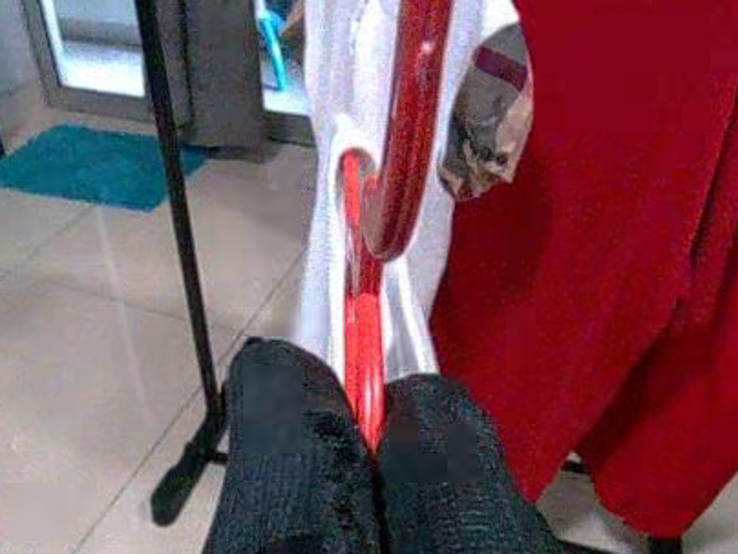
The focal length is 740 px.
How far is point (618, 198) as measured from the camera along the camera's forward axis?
637 mm

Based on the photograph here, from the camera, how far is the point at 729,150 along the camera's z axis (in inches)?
23.20

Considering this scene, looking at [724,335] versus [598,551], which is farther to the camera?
[598,551]

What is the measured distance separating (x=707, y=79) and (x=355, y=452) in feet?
1.841

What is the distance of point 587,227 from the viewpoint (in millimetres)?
677

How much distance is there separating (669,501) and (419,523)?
36.10 inches

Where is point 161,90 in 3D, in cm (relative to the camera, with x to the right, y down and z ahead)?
(-23.3, -20.8, 81.9)

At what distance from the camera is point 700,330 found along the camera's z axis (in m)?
0.741

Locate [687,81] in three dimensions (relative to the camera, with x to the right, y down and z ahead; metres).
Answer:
(0.230, -0.141, 0.564)

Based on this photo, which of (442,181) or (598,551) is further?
(598,551)

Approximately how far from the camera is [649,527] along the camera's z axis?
0.914 metres

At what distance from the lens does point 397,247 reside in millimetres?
78

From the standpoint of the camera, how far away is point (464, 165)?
0.649 meters

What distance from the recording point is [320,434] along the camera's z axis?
7.2 centimetres

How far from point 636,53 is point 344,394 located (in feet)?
1.897

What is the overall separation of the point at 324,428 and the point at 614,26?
0.601 m
